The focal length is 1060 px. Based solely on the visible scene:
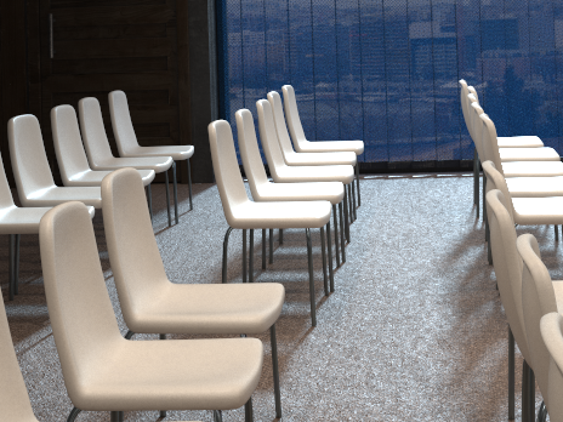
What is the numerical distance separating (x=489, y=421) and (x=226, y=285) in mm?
1000

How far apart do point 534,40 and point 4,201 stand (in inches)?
197

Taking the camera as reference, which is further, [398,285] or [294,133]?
[294,133]

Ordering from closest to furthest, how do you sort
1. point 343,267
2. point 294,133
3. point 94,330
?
point 94,330 → point 343,267 → point 294,133

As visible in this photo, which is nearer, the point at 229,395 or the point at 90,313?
the point at 229,395

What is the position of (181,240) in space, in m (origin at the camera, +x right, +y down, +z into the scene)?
(-0.63, 0.17, 6.93)

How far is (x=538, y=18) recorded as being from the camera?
8.76 m

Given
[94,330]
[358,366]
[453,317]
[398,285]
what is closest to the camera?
[94,330]

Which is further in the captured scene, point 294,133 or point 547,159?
point 294,133

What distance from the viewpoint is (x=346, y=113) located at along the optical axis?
912 centimetres

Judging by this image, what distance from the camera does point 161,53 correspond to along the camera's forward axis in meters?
9.04

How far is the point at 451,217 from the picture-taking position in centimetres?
725

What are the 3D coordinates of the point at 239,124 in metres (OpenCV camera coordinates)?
(-0.22, -0.44, 5.53)

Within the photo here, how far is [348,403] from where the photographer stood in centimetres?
404

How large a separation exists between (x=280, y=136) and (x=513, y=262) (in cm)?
443

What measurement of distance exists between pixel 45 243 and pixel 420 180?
6.29m

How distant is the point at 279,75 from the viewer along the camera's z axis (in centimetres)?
916

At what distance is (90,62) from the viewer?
916 cm

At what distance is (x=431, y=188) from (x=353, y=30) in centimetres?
157

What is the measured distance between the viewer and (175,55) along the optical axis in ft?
29.6

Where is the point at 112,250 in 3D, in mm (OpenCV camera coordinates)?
(-526, 115, 3452)

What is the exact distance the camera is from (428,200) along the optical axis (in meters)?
7.91

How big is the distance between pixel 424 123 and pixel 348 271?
339 cm
